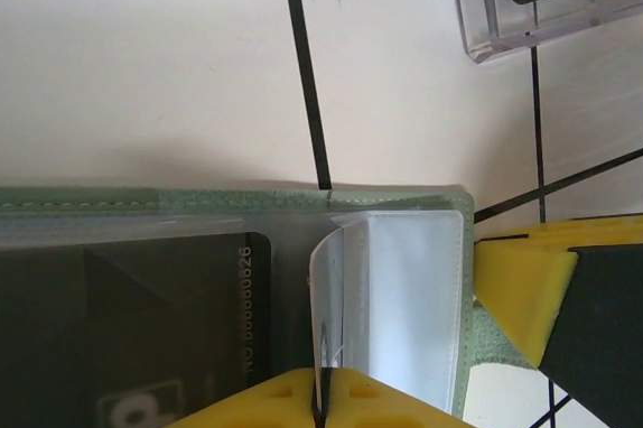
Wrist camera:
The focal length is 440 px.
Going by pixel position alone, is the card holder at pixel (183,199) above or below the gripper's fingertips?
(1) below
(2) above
2
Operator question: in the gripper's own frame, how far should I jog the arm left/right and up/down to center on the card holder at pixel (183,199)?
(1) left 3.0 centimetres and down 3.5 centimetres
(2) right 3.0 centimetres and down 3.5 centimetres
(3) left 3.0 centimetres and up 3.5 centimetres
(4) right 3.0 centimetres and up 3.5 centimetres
3
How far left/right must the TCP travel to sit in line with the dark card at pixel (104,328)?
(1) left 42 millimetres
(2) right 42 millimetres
1
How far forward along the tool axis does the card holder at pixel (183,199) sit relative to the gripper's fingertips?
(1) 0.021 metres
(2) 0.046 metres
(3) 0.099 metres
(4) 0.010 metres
1
